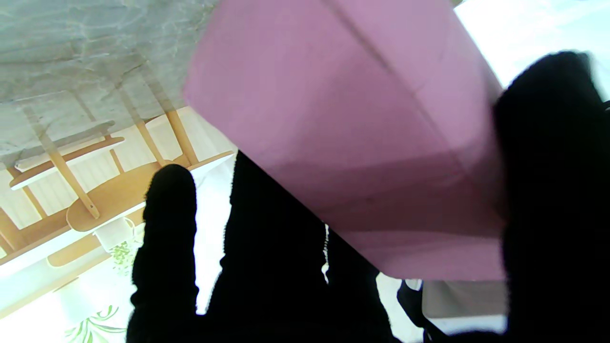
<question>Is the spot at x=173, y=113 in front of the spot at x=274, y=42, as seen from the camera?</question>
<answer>No.</answer>
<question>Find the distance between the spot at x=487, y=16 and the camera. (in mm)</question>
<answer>1260 millimeters.</answer>
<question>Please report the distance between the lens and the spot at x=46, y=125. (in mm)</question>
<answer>259 millimeters.</answer>
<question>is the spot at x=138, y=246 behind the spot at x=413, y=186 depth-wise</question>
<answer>Yes.</answer>
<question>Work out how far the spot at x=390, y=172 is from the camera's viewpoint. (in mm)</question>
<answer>74 millimeters.</answer>
